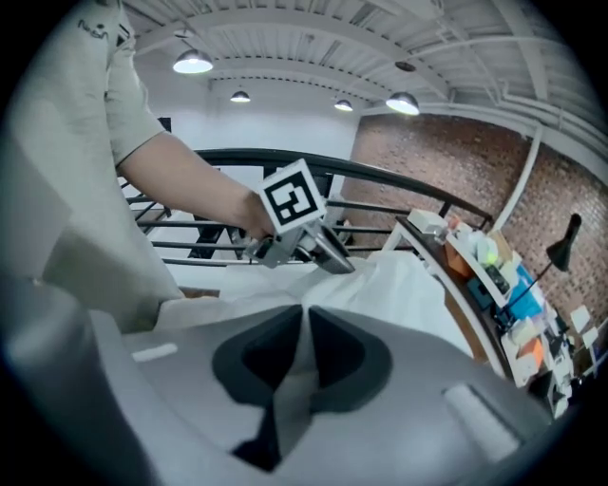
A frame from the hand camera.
depth order pixel (348, 151) vs pixel (388, 233) - farther - Pixel (348, 151)
range pixel (275, 130) to pixel (348, 119) - 2.8 m
pixel (275, 130) vs pixel (394, 157) nearer camera - Pixel (394, 157)
Euclidean pixel (388, 233)–pixel (348, 151) - 5.7 m
pixel (296, 143) depth - 4.8 m
foreground pick, pixel (408, 170) vs pixel (348, 119) - Pixel (408, 170)
